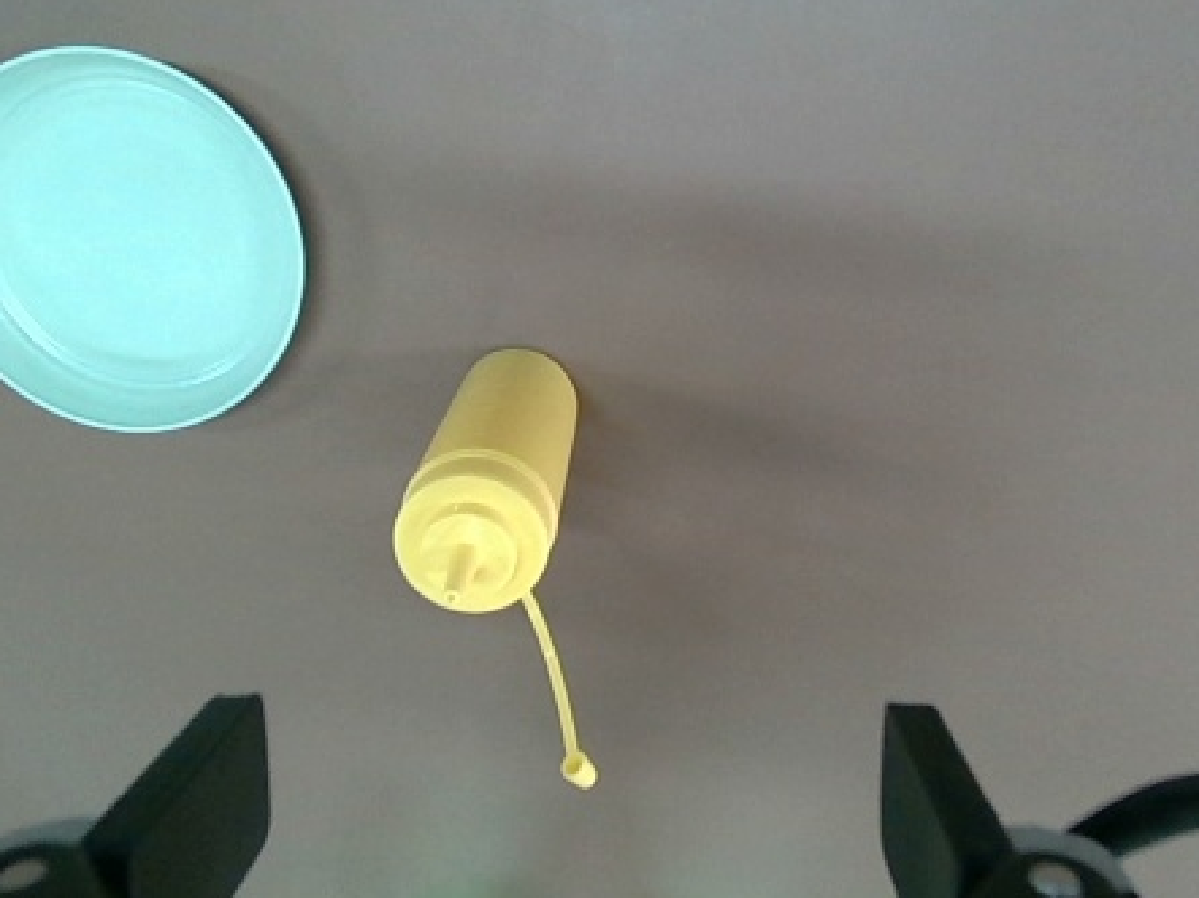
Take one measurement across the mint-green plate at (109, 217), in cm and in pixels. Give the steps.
True span ≈ 19.9 cm
Edge pixels: (20, 58), (201, 421)
Span in pixels = √((201 − 20)² + (421 − 58)²) = 406 px
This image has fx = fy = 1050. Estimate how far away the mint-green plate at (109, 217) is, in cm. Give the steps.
Depth = focal length × true span / span in pixels = 1050 × 19.9 / 406 = 51.5 cm
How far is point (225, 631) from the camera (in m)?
0.622
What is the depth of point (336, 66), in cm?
52.0
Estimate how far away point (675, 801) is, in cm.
64.6
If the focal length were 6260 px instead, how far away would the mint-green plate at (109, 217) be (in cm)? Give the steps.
Depth = focal length × true span / span in pixels = 6260 × 19.9 / 406 = 306.8 cm
